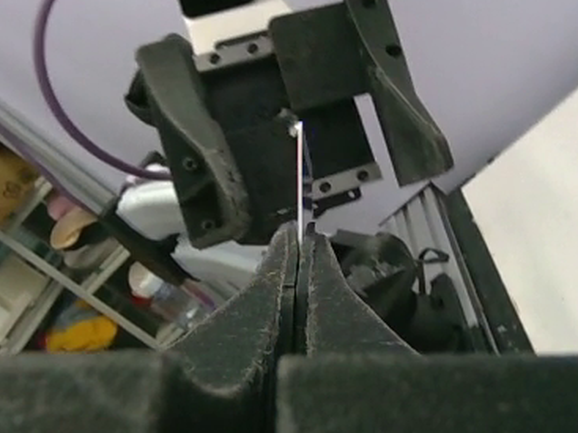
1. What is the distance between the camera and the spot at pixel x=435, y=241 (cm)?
70.4 cm.
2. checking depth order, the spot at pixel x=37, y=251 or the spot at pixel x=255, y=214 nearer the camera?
The spot at pixel x=255, y=214.
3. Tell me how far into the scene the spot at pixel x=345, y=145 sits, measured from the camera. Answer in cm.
31.4 cm.
